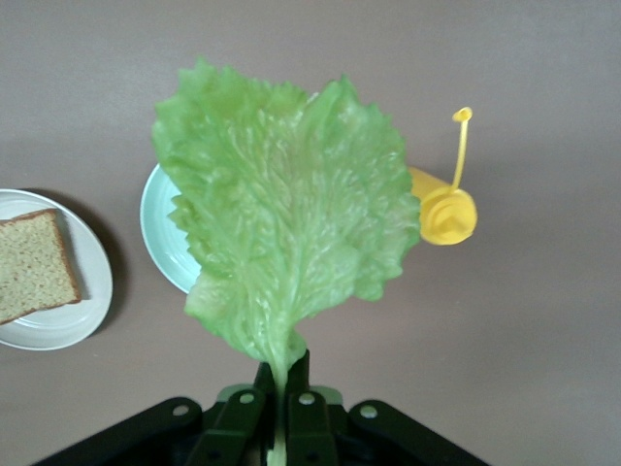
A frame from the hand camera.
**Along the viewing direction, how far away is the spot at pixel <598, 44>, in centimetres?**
About 39.0 centimetres.

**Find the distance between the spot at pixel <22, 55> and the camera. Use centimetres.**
38.7 centimetres or so.

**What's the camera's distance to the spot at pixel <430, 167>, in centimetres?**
42.4 centimetres from the camera.

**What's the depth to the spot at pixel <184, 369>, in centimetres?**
I'd say 49.7 centimetres.

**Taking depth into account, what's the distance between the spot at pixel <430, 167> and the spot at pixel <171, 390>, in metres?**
The distance is about 0.442 metres.

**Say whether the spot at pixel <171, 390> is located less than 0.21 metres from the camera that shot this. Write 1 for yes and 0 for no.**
0

